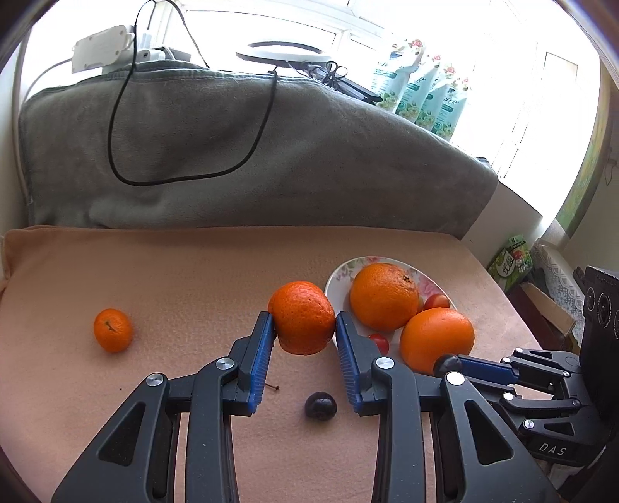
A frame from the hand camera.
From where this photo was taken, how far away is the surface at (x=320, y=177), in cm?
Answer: 25.8 centimetres
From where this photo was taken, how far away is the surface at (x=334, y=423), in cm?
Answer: 15.6 centimetres
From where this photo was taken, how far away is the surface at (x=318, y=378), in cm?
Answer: 18.6 centimetres
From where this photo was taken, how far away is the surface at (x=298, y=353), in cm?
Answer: 11.6 centimetres
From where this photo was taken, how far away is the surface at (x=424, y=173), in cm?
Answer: 31.5 centimetres
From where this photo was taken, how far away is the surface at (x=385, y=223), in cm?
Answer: 37.4 centimetres
